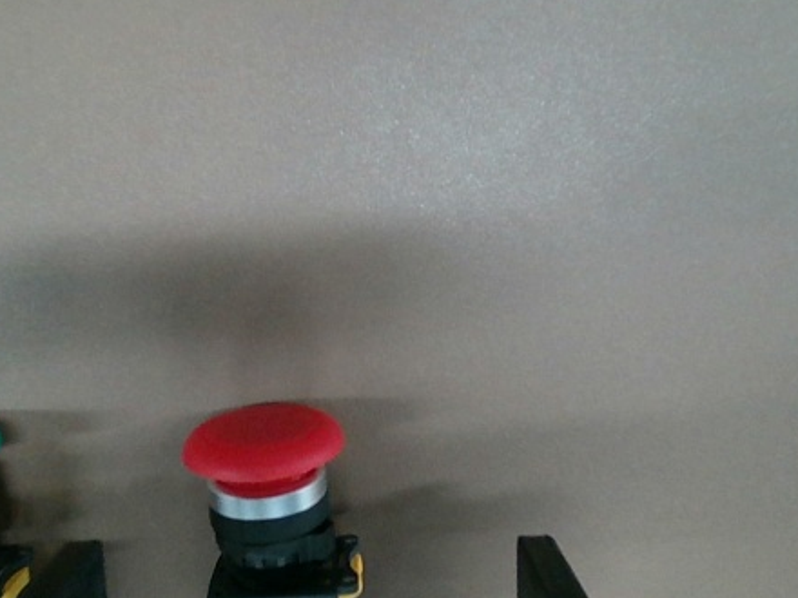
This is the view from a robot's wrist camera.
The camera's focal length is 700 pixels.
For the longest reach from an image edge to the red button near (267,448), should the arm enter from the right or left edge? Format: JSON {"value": "right"}
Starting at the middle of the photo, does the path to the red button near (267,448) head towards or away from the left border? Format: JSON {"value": "towards"}
